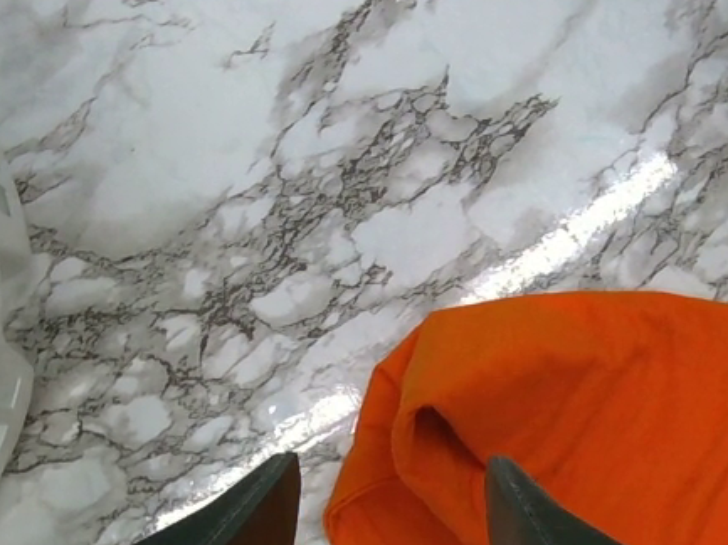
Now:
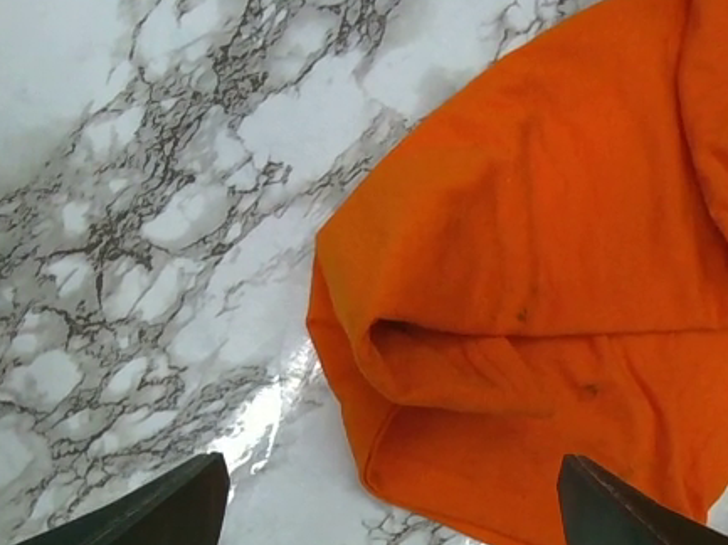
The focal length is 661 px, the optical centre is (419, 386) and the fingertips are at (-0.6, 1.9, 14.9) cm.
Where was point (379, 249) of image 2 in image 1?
[468, 357]
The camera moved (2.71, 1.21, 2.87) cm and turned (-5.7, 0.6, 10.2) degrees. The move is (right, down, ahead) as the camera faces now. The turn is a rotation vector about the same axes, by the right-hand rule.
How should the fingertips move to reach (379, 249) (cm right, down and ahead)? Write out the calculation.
In image 1: (468, 357)
Lens distortion: small
With the camera's turn undone = (468, 357) rotated by (5.7, -0.6, -10.2) degrees = (450, 283)
Parallax in x = 450 - 379 = 71 px
Pixels from centre = 450 - 419 = 31 px
Depth = (focal length * move right - pixels from centre * move ahead) / parallax = (661 * 2.71 - 31 * 2.87) / 71 = (1791.31 - 88.97) / 71 = 1702.34 / 71 = 24.0 cm
Right of the camera = (x - centre x) * depth / focal length = (379 - 419) * 24.0 / 661 = -1.5 cm
Down from the camera = (y - centre y) * depth / focal length = (249 - 386) * 24.0 / 661 = -5.0 cm
Offset = (right, down, depth) - fingertips = (-1.5, -5.0, 24.0) - (-0.6, 1.9, 14.9) = (-0.9, -6.9, 9.1) cm
Would the fingertips close on that exact spot? no
